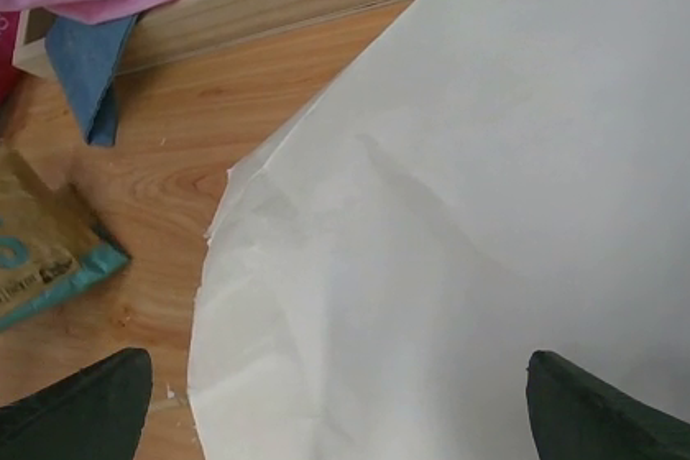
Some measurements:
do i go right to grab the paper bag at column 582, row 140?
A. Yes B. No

A.

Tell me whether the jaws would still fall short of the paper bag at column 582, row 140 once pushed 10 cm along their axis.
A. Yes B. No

B.

